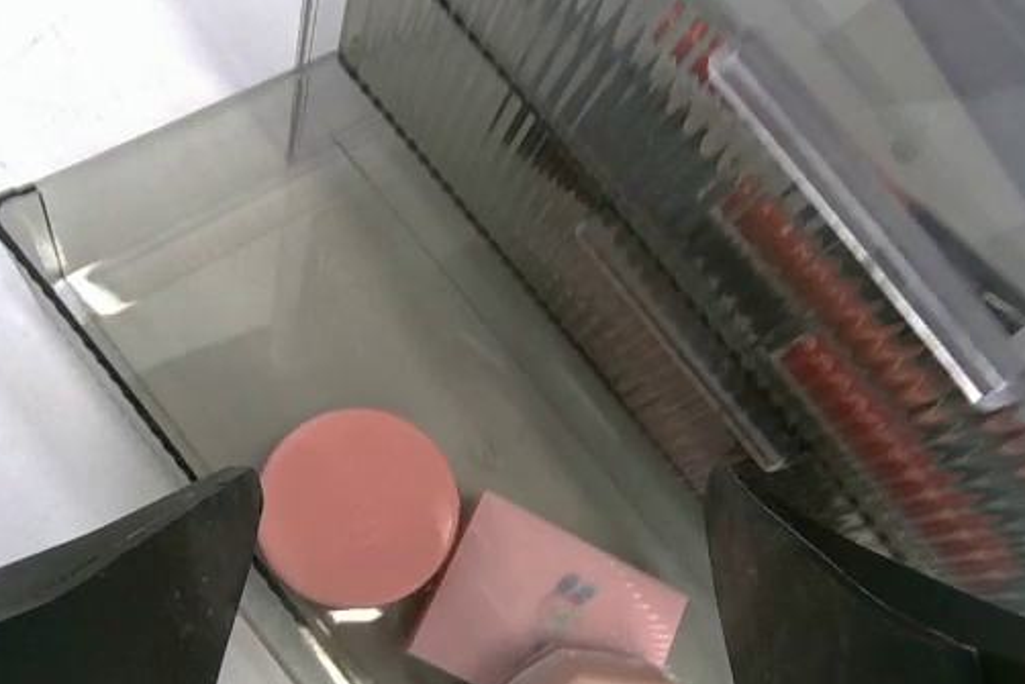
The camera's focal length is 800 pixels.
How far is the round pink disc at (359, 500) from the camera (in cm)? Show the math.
True size ≈ 5.3 cm
Endpoints: (359, 409), (359, 607)
Size in pixels = 607 - 409 = 198 px
Distance from the camera = focal length · true size / size in pixels = 800 · 5.3 / 198 = 21.4 cm
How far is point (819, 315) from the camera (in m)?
0.15
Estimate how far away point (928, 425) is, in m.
0.15
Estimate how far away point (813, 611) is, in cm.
9.6
